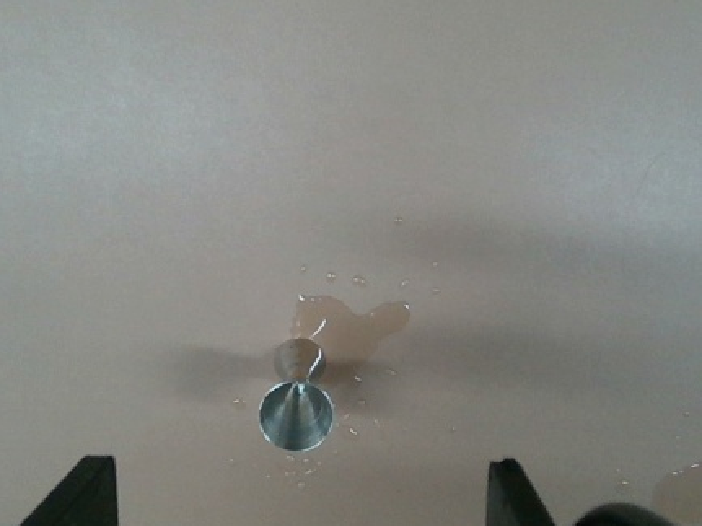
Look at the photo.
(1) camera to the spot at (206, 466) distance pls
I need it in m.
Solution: 0.525
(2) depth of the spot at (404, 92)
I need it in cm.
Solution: 49.4
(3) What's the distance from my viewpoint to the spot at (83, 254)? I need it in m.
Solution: 0.496
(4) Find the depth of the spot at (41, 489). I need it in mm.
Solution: 520
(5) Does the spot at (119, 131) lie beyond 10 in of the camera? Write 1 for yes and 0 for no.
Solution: 1
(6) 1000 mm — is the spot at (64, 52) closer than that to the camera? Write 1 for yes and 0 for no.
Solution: 1
